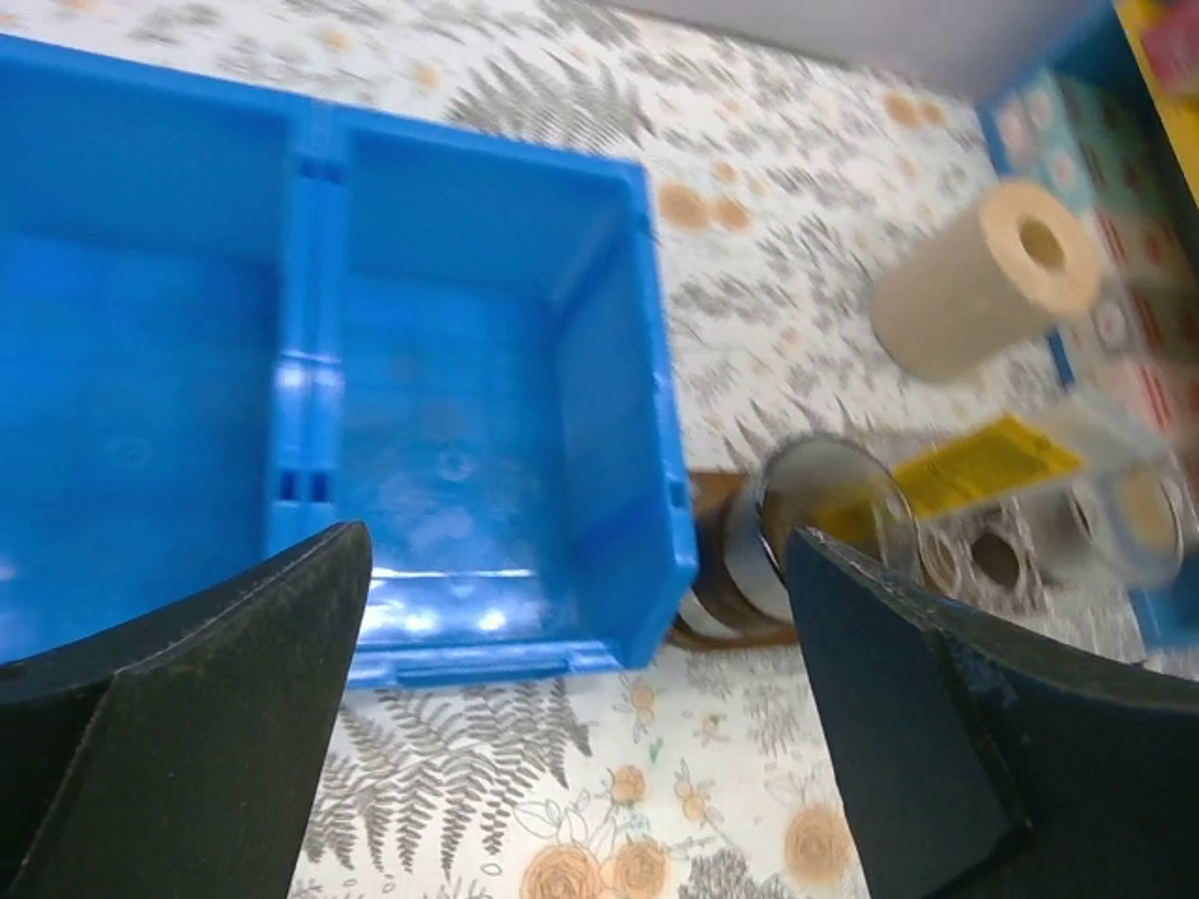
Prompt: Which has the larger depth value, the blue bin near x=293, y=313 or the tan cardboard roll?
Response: Farther: the tan cardboard roll

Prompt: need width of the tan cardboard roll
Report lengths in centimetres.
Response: I'd say 9.0 cm.

